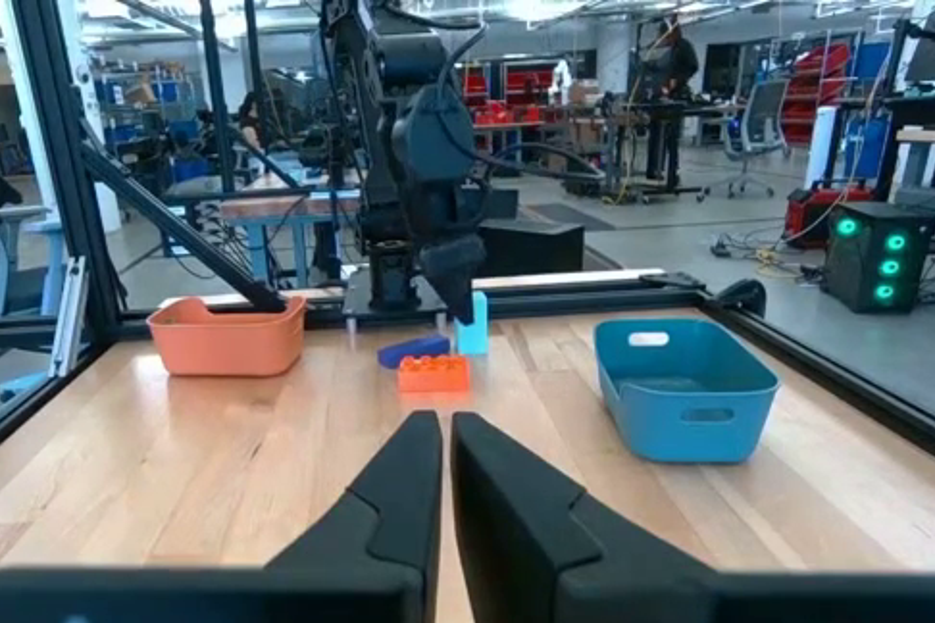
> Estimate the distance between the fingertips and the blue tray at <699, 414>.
0.366 m
